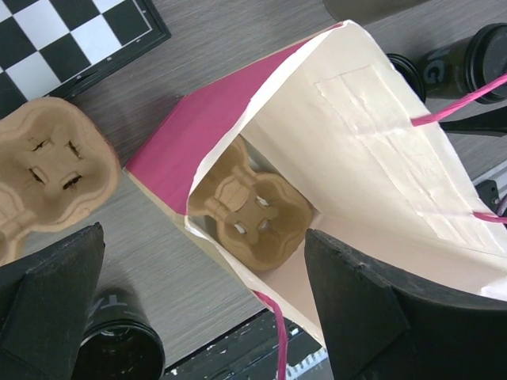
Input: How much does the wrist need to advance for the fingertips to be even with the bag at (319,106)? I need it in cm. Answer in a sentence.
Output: In the gripper's forward direction, the gap from the tips to the bag at (319,106) measures 10.2 cm.
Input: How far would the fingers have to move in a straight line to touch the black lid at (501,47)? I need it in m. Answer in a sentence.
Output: The separation between the fingertips and the black lid at (501,47) measures 0.445 m.
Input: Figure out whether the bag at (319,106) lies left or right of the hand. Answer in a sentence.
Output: The side of the gripper that the bag at (319,106) is on is the right.
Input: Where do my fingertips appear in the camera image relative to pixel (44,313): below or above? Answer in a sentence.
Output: In the camera image, the fingertips are above pixel (44,313).
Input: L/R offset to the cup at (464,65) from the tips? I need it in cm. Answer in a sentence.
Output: Measured sideways from the fingers, the position of the cup at (464,65) is 29.8 cm right.
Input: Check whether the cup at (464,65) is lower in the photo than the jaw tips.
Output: No.
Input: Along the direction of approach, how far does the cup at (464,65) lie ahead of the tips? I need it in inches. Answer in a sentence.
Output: The forward distance from the fingertips along the approach axis to the cup at (464,65) is 11.1 in.
